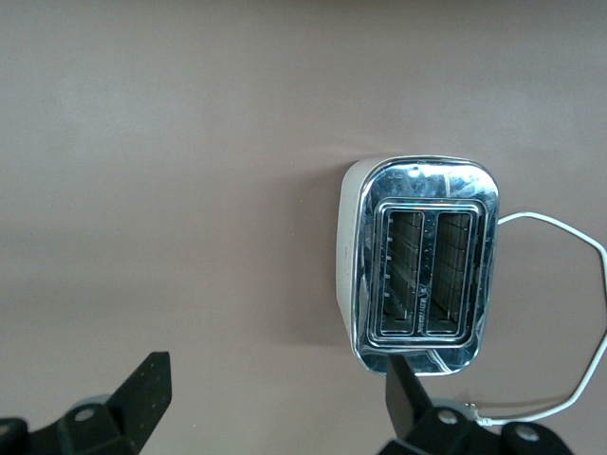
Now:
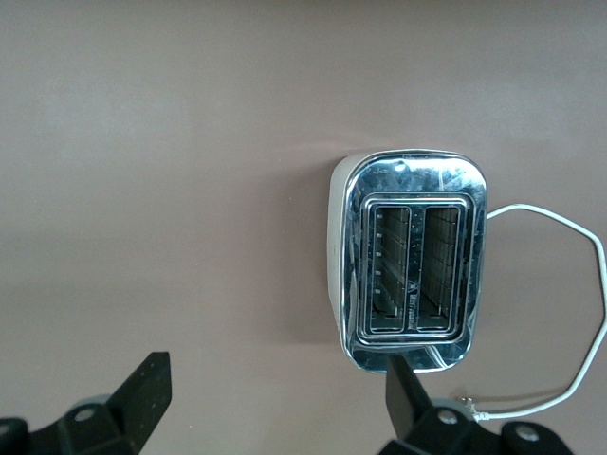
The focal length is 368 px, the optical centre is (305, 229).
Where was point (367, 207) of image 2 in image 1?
[381, 211]
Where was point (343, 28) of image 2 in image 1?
[358, 35]
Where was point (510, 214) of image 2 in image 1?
[518, 222]
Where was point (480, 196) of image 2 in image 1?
[492, 203]
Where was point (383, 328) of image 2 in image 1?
[393, 331]
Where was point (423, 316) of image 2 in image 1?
[432, 320]
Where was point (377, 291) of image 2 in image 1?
[386, 294]
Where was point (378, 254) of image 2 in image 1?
[388, 258]
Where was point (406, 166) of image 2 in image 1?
[420, 172]
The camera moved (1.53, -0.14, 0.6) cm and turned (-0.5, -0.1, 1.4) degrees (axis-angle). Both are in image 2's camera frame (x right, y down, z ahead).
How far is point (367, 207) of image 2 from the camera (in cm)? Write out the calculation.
Same point in image 1: (381, 211)
Lens distortion: small
Corrected for the turn = (381, 211) rotated by (0.5, 0.1, -1.4) degrees = (381, 206)
Shift in x = 381 - 367 = 14 px
Pixels from centre = 381 - 305 = 76 px
Depth = (focal length × move right - pixels from centre × move ahead) / shift = (368 × 1.53 - 76 × 0.6) / 14 = (563.04 - 45.6) / 14 = 517.44 / 14 = 37.0 cm
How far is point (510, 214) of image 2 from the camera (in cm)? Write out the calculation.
Same point in image 1: (518, 222)
Lens distortion: small
Corrected for the turn = (518, 222) rotated by (0.5, 0.1, -1.4) degrees = (519, 214)
Shift in x = 519 - 510 = 9 px, too small to triangulate
Depth ≈ 56.6 cm
